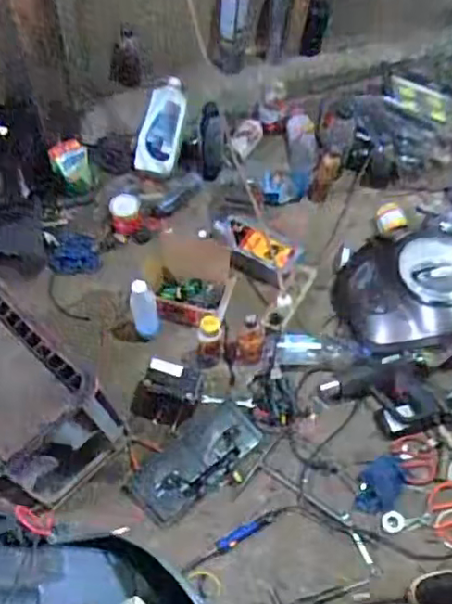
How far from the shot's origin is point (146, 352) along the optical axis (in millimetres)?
1356

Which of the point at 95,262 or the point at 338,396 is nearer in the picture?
the point at 338,396

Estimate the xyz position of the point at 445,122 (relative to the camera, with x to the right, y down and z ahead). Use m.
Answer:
(0.587, -0.462, 1.680)

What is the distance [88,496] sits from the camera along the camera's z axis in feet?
3.776

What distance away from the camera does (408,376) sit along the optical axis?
49.19 inches

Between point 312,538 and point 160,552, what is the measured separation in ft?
1.008

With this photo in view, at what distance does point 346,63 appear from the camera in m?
1.733

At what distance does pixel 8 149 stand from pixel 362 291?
940 millimetres

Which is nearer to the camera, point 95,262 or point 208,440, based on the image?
point 208,440

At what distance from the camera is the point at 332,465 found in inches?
47.82

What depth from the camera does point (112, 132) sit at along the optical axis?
1630 millimetres

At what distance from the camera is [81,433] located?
3.433 feet

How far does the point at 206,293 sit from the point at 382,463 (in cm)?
53.1

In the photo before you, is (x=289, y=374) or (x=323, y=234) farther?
(x=323, y=234)

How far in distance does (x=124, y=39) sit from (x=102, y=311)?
0.669 metres

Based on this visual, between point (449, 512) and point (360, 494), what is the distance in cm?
17.9

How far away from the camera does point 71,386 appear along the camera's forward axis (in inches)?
40.30

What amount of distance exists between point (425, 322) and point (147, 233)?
704 millimetres

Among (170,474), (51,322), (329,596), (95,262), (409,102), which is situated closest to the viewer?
(329,596)

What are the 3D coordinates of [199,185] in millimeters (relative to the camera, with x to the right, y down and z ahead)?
(-68, -287, 1596)

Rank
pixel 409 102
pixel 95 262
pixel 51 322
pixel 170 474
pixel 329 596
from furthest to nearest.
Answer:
pixel 409 102
pixel 95 262
pixel 51 322
pixel 170 474
pixel 329 596

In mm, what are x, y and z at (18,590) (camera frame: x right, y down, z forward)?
(-160, 221, 423)

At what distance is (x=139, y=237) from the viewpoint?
1.519 meters
